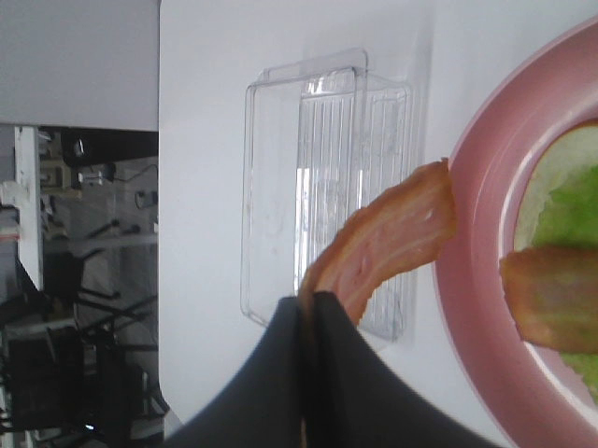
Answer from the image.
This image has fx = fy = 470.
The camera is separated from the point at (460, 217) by 244 mm.
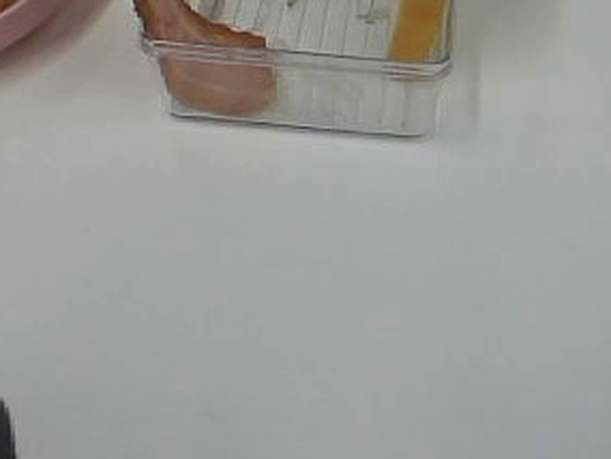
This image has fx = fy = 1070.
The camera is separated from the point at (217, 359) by 407 mm.
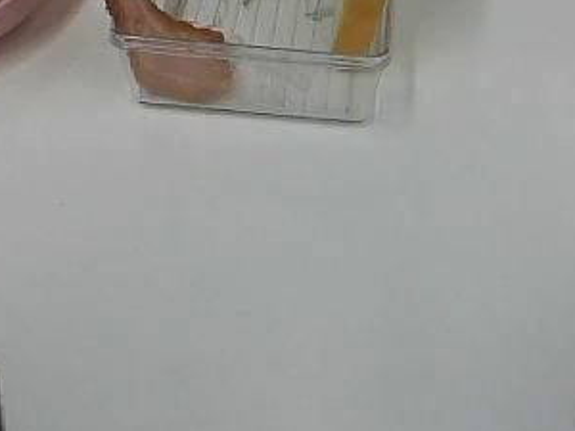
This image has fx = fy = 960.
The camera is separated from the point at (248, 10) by 523 mm.
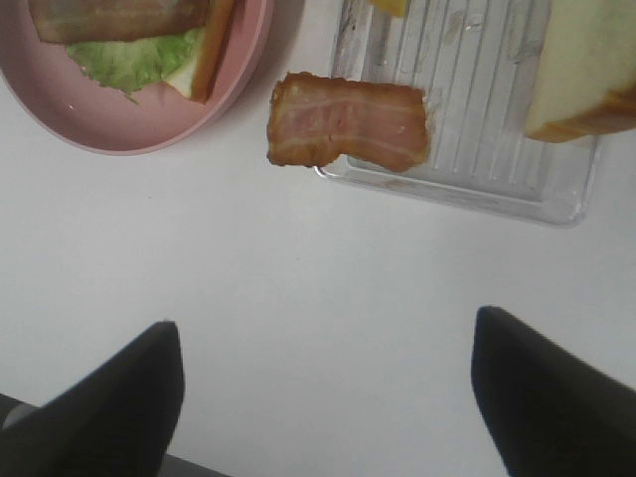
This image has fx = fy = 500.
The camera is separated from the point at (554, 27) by 251 mm.
